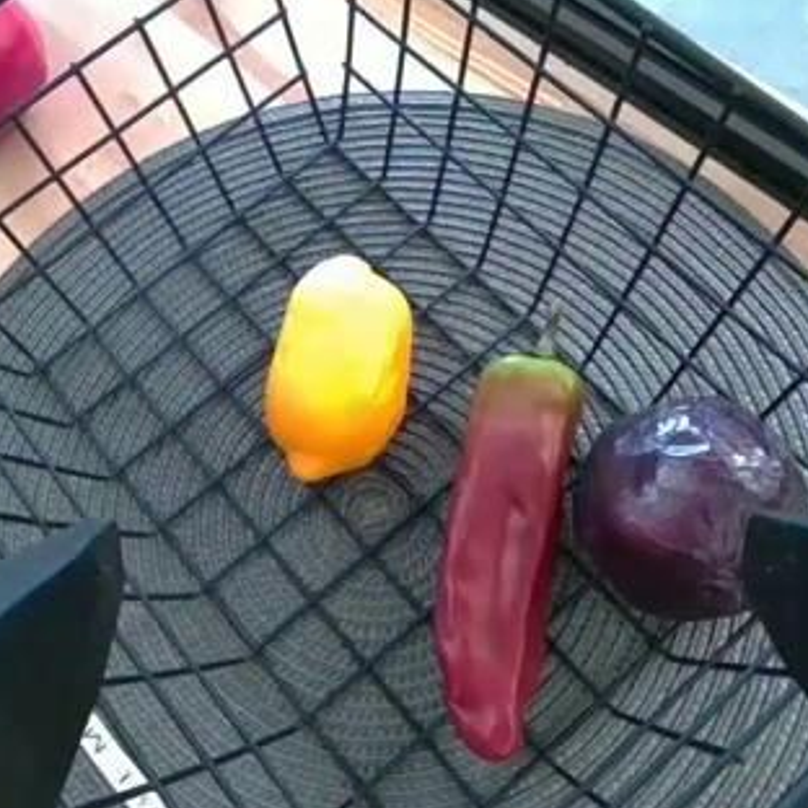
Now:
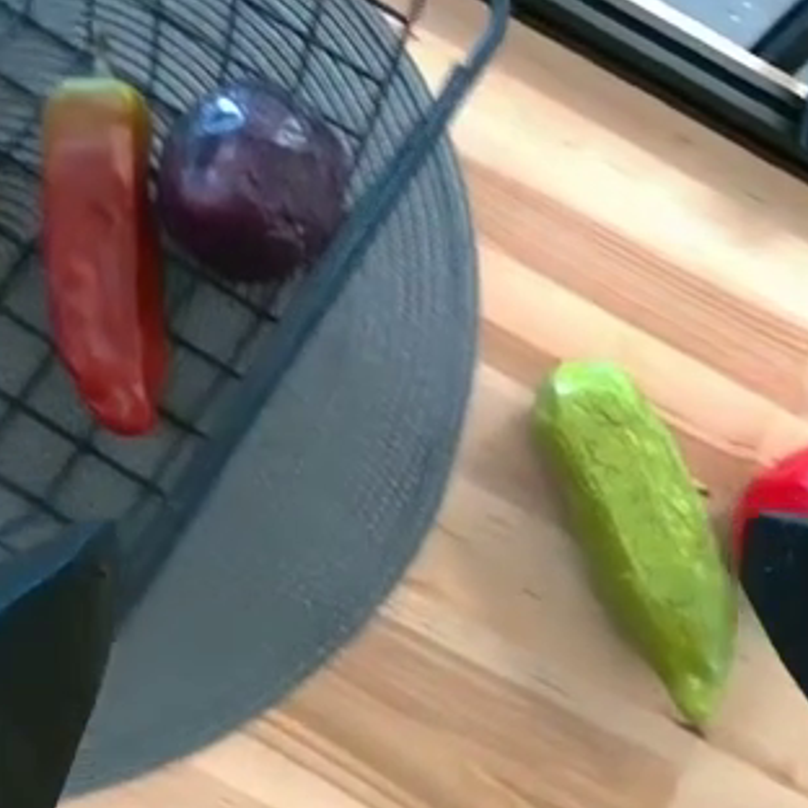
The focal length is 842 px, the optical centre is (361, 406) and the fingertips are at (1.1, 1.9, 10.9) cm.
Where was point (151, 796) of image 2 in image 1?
out of view
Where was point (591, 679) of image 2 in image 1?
out of view
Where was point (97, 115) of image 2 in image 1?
[534, 397]
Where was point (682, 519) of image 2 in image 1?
out of view
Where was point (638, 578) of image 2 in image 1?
out of view
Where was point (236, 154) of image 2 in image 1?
[693, 486]
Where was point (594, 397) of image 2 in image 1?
out of view
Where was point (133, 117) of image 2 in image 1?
[568, 405]
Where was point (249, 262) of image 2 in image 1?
[666, 596]
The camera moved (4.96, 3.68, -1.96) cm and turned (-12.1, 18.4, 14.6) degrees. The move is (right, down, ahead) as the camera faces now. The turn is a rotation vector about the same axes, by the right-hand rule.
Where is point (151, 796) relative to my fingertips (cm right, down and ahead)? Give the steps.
Same point in image 1: out of view, so can't triangulate
Depth ≈ 28.9 cm
Right of the camera = (x − centre x) × depth ÷ focal length = (151 − 361) × 28.9 ÷ 842 = -7.2 cm
Down from the camera = (y − centre y) × depth ÷ focal length = (796 − 406) × 28.9 ÷ 842 = 13.4 cm
Offset = (right, down, depth) − fingertips = (-7.2, 13.4, 28.9) − (1.1, 1.9, 10.9) = (-8.3, 11.5, 18.0) cm
If I closed now, would that point be between the fingertips? no
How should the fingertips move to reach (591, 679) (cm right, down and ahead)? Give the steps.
Same point in image 1: out of view, so can't triangulate
Depth ≈ 32.4 cm
Right of the camera = (x − centre x) × depth ÷ focal length = (591 − 361) × 32.4 ÷ 842 = 8.9 cm
Down from the camera = (y − centre y) × depth ÷ focal length = (679 − 406) × 32.4 ÷ 842 = 10.5 cm
Offset = (right, down, depth) − fingertips = (8.9, 10.5, 32.4) − (1.1, 1.9, 10.9) = (7.8, 8.6, 21.5) cm
If I closed now, would that point be between the fingertips? no
